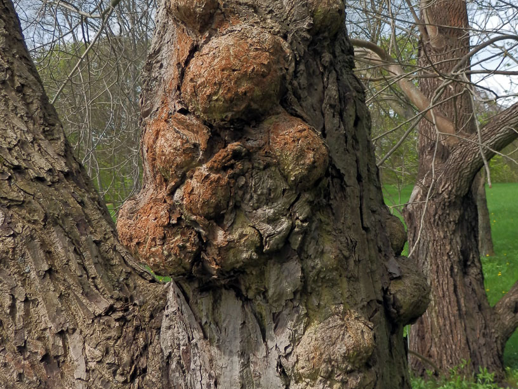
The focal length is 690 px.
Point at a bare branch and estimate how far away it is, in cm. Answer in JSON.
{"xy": [408, 87], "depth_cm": 334.9}
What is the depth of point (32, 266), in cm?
139.7
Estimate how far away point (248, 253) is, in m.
1.289
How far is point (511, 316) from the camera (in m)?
3.309
